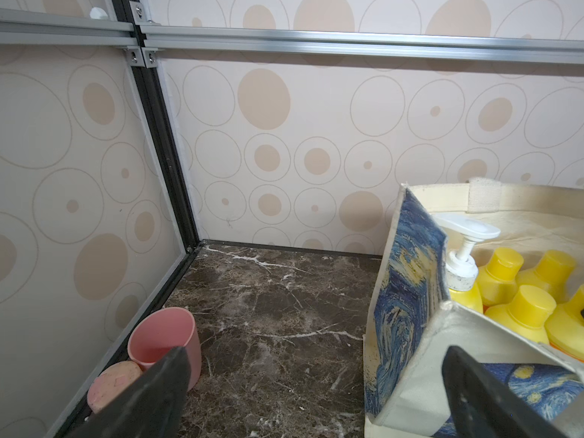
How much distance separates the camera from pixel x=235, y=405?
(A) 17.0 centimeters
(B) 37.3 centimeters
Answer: (B)
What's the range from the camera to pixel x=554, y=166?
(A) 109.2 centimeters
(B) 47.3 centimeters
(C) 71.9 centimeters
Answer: (B)
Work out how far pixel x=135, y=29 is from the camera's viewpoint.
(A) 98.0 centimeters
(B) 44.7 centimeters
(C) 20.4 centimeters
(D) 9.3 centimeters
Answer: (B)
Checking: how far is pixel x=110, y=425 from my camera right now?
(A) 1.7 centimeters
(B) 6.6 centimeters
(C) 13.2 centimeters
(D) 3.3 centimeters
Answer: (B)
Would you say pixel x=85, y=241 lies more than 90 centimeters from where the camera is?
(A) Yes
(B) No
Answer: (B)
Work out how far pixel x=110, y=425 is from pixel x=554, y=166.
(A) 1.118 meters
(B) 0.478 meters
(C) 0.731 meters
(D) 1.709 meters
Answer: (C)
